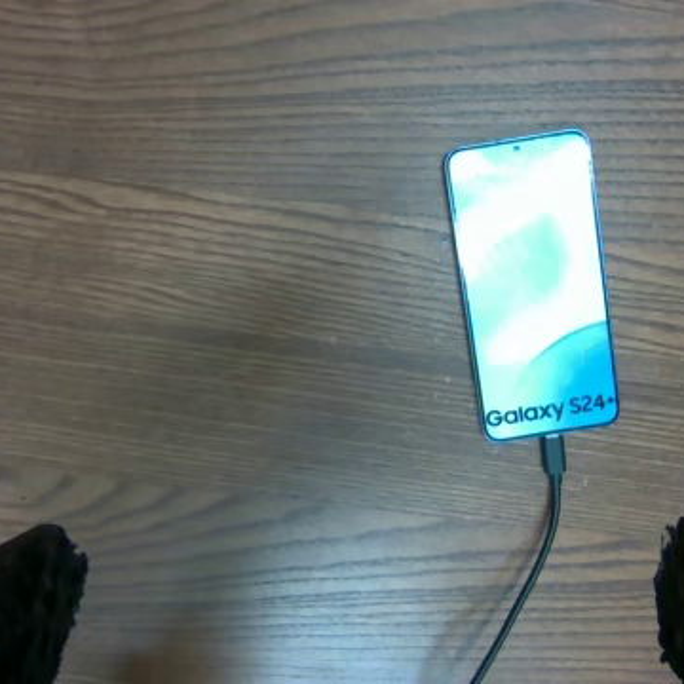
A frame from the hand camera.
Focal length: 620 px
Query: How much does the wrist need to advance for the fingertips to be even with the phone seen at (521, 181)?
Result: around 25.3 centimeters
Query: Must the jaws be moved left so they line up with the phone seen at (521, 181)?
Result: nope
